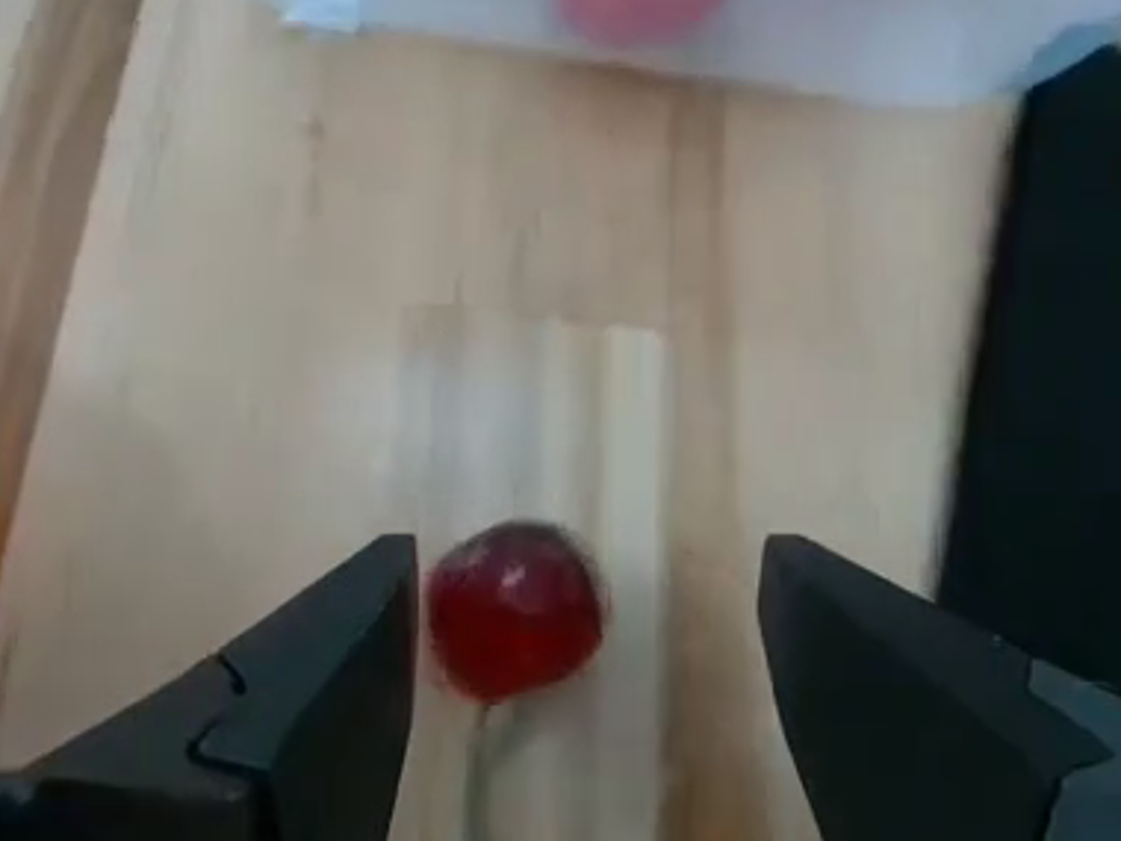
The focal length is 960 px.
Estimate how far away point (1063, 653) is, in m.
0.132
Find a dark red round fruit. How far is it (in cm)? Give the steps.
Location: (517, 606)
Edge pixels: (486, 530), (539, 686)
Apparent span = sqrt((539 - 486)^2 + (686 - 530)^2) = 165 px
Physical span ≈ 2.0 cm
Depth = focal length * physical span / apparent span = 960 * 2.0 / 165 = 11.6 cm
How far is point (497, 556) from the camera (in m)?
0.116
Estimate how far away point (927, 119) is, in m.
0.167
